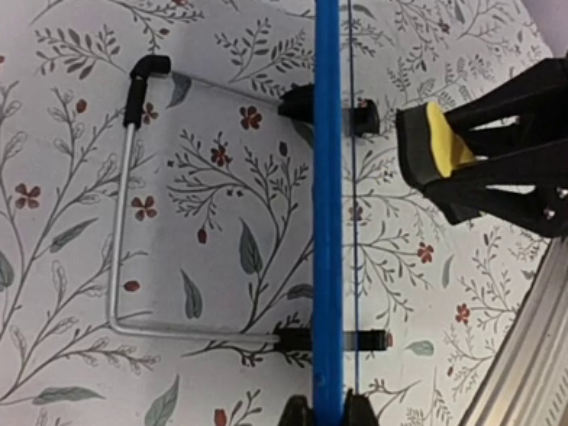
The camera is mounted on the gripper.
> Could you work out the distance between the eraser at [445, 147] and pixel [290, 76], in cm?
15.3 centimeters
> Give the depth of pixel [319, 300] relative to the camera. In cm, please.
9.1 centimeters
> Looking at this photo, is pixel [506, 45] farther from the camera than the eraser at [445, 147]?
Yes
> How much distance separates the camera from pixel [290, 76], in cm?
33.3 centimeters
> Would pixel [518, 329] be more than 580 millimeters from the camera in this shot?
No
